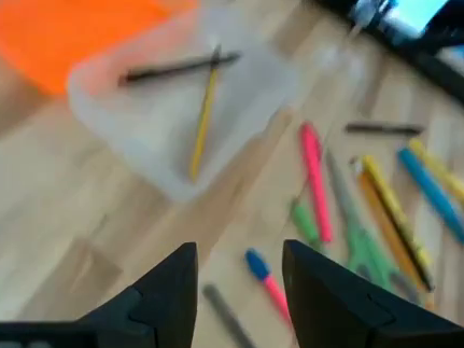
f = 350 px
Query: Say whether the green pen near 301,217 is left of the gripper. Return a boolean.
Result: False
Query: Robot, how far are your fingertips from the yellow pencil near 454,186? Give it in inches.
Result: 17.7 in
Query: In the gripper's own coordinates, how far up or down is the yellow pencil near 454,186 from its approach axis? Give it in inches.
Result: 3.2 in down
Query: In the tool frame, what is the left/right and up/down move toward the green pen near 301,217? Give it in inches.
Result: 2.7 in right / 2.7 in down
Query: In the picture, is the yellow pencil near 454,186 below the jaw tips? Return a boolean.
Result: False
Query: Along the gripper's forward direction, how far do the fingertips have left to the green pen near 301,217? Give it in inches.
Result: 7.6 in
